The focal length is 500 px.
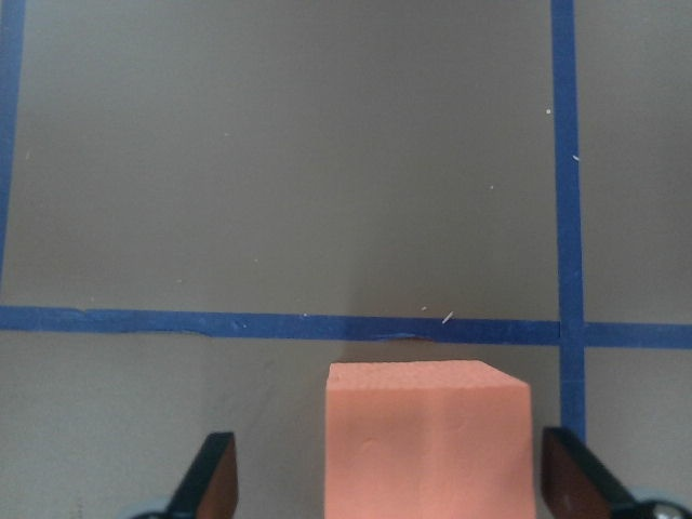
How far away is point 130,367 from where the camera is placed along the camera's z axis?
19.9cm

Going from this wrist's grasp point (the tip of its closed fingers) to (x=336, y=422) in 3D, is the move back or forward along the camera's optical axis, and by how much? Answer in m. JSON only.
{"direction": "back", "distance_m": 0.026}

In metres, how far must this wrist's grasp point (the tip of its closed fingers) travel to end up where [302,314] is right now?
0.06

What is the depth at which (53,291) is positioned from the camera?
201mm

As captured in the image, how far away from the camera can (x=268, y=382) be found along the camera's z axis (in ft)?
0.65

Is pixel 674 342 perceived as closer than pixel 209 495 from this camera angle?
No

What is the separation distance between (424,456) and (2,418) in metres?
0.17

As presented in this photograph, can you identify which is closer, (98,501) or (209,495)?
(209,495)

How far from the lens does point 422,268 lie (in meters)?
0.20

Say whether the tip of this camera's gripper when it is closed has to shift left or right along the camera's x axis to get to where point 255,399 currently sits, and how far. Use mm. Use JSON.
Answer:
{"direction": "left", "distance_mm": 48}

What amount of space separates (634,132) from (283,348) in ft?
0.55

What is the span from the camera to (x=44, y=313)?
0.20 metres

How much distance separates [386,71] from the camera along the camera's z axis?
0.683 feet

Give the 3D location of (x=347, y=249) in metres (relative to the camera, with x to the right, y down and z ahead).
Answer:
(0.000, -0.005, 0.202)

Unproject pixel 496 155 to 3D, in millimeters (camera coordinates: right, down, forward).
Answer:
(61, -43, 205)

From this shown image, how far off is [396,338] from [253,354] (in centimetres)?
5.7

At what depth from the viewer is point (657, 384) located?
0.20 metres

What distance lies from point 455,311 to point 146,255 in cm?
12.6

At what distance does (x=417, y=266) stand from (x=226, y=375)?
3.44 inches

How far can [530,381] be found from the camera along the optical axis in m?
0.20

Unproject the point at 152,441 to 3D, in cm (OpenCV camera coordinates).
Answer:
(-7.6, 7.1, 19.6)

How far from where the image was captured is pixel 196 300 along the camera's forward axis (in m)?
0.20

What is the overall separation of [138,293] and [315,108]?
104mm

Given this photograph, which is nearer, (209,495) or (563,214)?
(209,495)

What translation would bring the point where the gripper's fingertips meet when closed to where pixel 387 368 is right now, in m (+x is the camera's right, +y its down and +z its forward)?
(0.002, -0.019, 0.024)
